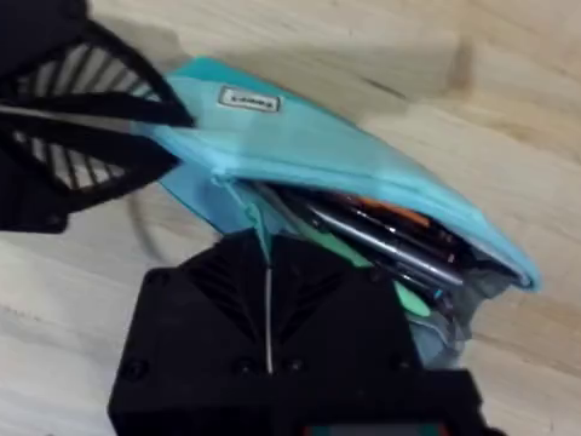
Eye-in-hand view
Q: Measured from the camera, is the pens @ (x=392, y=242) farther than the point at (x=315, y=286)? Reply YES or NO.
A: YES.
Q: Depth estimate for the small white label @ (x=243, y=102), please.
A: 22.5 cm.
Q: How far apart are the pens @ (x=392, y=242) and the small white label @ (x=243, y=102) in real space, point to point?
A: 11.3 cm.
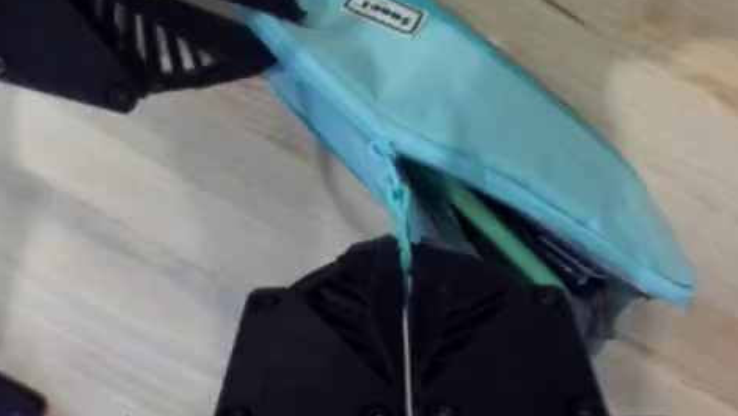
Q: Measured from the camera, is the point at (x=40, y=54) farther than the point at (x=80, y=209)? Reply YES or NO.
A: NO.
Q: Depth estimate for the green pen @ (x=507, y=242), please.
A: 26.3 cm.
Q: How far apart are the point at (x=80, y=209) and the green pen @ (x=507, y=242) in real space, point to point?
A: 25.3 cm.
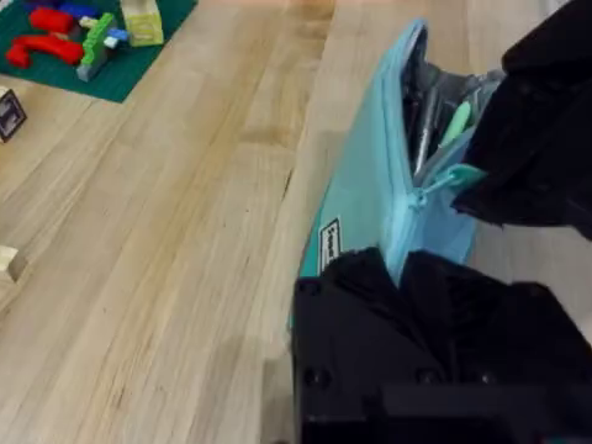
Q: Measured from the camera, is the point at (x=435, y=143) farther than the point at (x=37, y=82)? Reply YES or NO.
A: NO.
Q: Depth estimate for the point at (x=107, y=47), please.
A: 37.5 cm.
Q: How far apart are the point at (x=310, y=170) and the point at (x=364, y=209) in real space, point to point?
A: 11.7 cm.
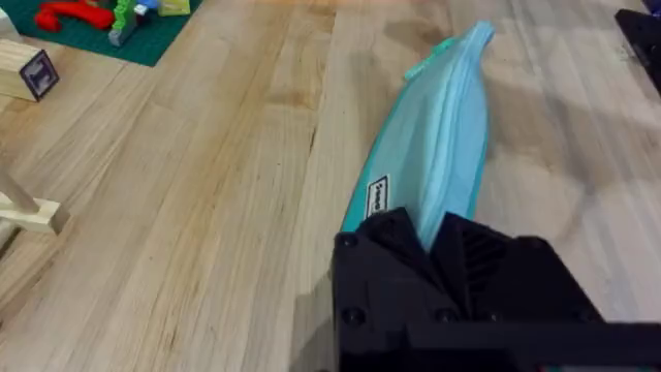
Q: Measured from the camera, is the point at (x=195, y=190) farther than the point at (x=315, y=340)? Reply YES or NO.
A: YES.
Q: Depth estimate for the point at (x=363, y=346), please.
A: 11.5 cm.
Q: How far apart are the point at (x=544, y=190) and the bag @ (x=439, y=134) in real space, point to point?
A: 17.6 cm.
